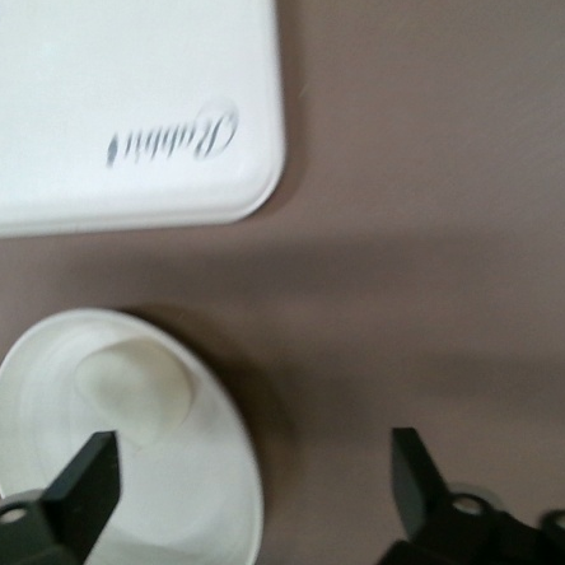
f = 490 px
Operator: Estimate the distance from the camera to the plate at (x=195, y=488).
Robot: 30 centimeters or so.
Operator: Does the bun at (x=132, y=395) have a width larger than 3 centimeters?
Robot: Yes.
